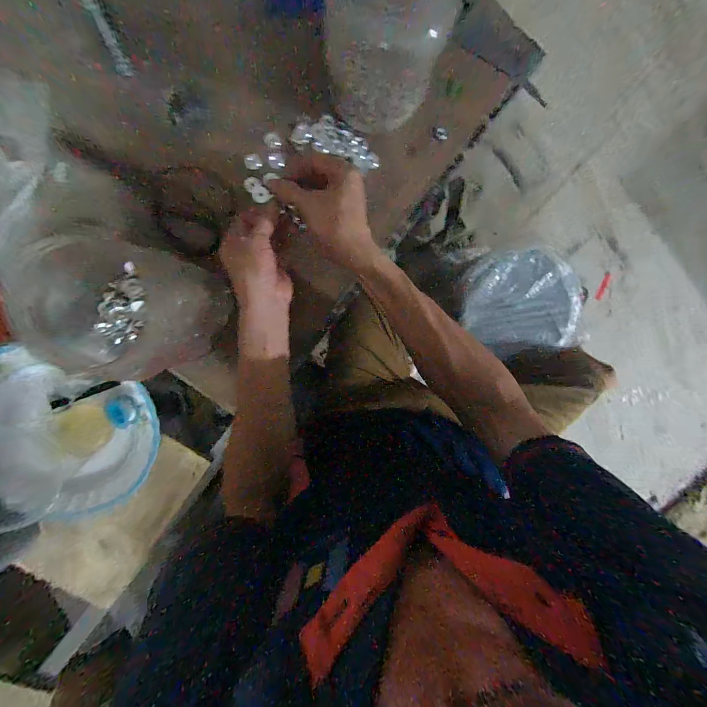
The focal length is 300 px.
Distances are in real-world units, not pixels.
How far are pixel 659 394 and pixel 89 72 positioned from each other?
1851mm

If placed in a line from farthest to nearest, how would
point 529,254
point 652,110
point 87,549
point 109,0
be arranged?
point 652,110 → point 529,254 → point 87,549 → point 109,0

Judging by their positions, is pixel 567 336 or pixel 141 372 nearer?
pixel 141 372

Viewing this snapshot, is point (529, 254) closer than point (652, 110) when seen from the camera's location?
Yes

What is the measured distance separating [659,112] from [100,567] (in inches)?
70.54

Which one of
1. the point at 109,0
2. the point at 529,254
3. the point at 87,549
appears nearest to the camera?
the point at 109,0

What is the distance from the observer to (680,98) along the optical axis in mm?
865

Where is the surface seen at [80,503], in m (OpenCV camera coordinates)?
(-0.397, 0.218, 0.436)

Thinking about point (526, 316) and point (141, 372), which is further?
point (526, 316)

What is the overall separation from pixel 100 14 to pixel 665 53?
142.7cm

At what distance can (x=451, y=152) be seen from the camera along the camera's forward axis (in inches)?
31.95

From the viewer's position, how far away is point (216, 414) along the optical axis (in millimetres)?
454

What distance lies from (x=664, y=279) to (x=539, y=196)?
0.51 meters

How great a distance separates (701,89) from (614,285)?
0.56 meters

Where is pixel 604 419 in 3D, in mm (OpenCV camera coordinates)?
(1090, 288, 1300)

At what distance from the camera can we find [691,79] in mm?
846

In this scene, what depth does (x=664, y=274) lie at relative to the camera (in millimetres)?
983

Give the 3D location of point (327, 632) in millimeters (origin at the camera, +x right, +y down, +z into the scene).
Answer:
(-15, 168, 181)

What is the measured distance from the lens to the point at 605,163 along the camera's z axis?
3.542ft

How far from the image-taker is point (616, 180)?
3.398ft

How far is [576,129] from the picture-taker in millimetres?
1055

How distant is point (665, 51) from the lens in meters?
0.89

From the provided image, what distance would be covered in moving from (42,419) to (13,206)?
0.967ft
